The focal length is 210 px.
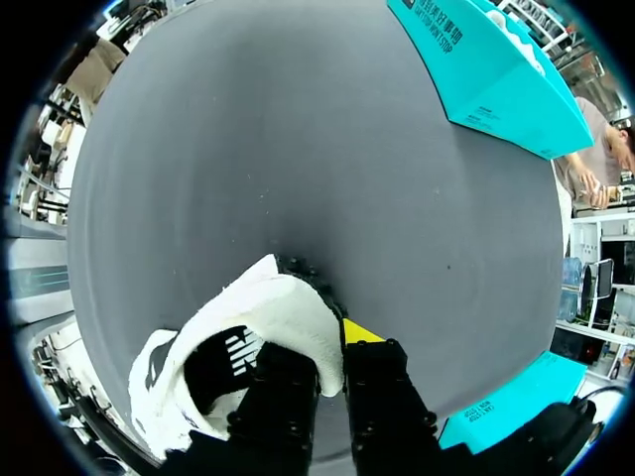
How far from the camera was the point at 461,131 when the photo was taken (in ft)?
0.64

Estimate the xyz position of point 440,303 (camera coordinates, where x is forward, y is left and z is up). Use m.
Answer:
(0.187, -0.109, -0.061)

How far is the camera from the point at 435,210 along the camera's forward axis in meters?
0.19

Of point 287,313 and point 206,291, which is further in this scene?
point 206,291

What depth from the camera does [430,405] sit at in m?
0.19

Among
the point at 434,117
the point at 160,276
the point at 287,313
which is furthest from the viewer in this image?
the point at 434,117

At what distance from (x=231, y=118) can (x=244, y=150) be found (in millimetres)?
46

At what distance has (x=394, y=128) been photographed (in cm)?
18.4

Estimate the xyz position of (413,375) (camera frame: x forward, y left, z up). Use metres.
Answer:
(0.184, -0.088, -0.144)

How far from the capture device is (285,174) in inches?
6.80

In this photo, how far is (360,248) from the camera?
0.587ft

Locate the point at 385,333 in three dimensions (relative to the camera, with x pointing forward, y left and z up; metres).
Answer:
(0.181, -0.049, -0.085)

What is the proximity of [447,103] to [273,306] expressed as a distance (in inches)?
10.86

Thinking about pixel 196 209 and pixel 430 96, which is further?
pixel 430 96

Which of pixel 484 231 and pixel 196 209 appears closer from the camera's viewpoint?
pixel 196 209

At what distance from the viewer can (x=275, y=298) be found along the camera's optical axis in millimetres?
84

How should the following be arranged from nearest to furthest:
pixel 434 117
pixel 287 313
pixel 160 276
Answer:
pixel 287 313
pixel 160 276
pixel 434 117

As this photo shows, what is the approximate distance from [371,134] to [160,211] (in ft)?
0.75

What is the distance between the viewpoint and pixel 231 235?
0.549ft

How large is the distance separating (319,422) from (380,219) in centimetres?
23.4

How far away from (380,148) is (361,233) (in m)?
0.09

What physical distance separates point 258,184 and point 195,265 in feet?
0.31

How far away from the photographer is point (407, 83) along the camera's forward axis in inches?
7.41
